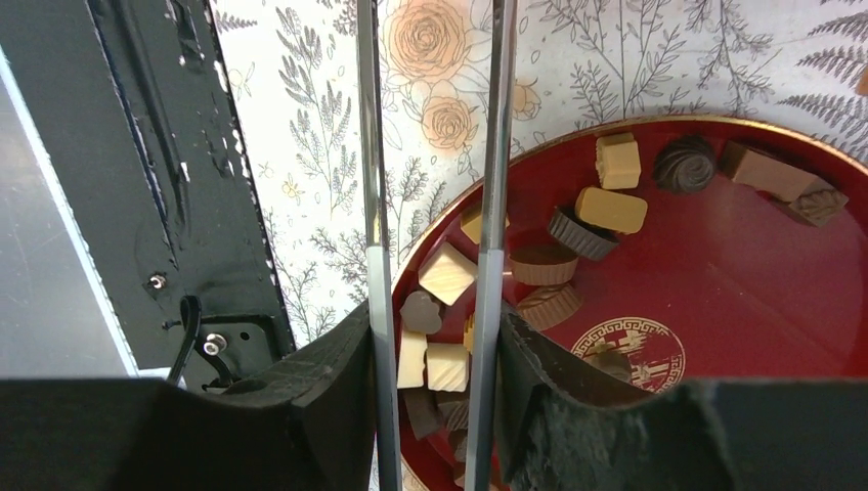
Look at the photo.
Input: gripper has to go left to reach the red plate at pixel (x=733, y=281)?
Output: no
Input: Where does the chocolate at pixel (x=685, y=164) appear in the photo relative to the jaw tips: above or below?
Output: above
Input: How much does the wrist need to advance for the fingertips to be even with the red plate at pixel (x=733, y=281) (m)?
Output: 0.061 m
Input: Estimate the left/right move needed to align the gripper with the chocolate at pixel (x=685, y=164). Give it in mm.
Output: right by 118 mm
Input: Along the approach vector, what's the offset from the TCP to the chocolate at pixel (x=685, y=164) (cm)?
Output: 8.3 cm
